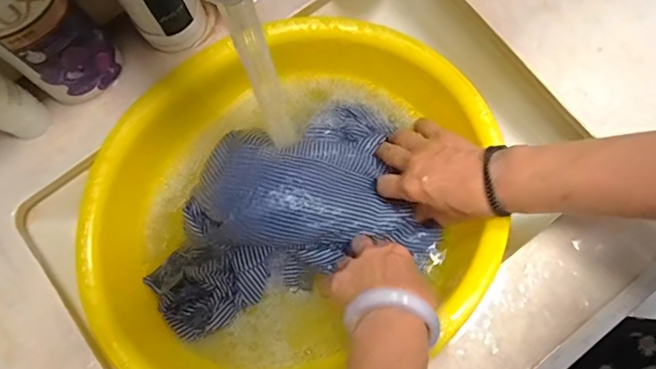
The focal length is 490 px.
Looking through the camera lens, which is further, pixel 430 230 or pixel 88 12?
pixel 430 230

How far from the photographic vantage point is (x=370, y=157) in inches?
19.33

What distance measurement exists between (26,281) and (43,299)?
22 millimetres

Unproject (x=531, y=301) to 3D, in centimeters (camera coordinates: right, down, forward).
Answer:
(16.9, 9.8, 40.9)

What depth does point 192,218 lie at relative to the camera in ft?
1.550

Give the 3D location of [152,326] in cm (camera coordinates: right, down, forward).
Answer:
(-16.0, 13.0, 45.0)

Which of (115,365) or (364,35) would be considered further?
(364,35)

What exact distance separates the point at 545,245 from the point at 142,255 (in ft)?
1.224

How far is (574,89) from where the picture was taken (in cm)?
44.6

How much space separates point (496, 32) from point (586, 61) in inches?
3.33

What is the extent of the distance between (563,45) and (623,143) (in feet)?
0.500

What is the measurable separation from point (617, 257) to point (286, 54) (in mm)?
350

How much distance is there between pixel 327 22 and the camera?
468mm

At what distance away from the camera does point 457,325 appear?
402 mm

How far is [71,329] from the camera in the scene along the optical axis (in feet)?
1.357

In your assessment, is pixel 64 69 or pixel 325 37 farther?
pixel 325 37

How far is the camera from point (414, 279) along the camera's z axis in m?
0.401

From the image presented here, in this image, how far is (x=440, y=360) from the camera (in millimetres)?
398

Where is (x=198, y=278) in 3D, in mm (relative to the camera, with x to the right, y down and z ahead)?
(-127, 93, 484)

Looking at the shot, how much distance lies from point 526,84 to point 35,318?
19.07 inches

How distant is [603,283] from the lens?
1.363 ft
